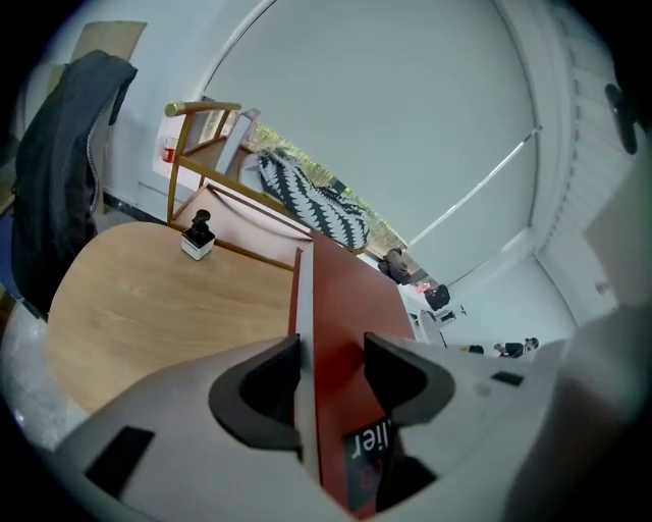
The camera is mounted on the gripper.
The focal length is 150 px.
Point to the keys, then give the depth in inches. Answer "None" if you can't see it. None
Range to the zebra-patterned cushion (inches)? Answer "None" if you can't see it. 15.6
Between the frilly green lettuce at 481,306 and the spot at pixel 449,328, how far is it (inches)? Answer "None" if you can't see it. None
What's the distance from my viewpoint to the spot at pixel 466,255 (inches)? 63.3
